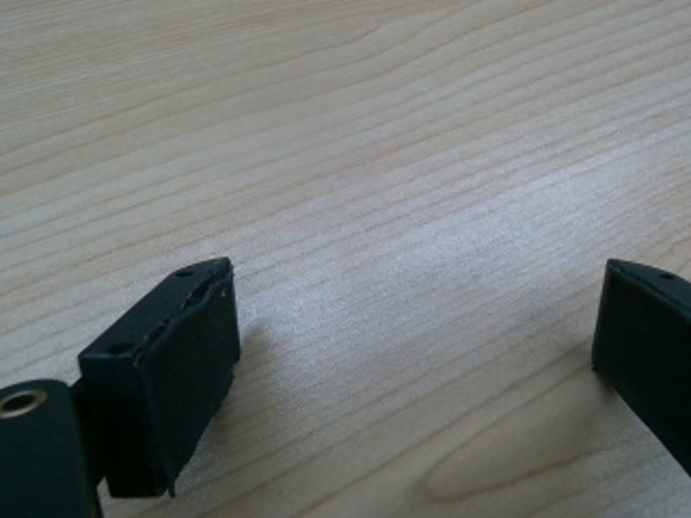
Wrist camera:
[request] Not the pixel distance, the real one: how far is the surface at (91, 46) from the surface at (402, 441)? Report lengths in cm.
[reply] 15.4 centimeters
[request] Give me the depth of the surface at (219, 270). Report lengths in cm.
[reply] 8.6 centimeters
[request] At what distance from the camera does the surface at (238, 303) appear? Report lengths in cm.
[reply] 11.0 centimeters
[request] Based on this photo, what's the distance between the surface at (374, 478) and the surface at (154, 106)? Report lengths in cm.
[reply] 11.8 centimeters
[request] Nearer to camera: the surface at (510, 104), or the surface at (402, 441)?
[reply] the surface at (402, 441)
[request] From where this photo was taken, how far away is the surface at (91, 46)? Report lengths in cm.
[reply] 15.5 centimeters
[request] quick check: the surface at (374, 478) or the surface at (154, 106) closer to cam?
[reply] the surface at (374, 478)
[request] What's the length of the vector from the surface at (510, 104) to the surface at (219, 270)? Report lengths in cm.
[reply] 9.9 centimeters
